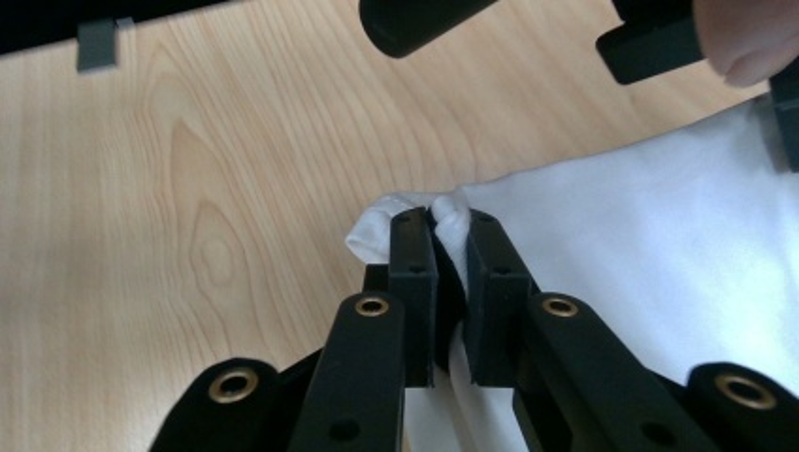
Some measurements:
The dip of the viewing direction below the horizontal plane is 59 deg.
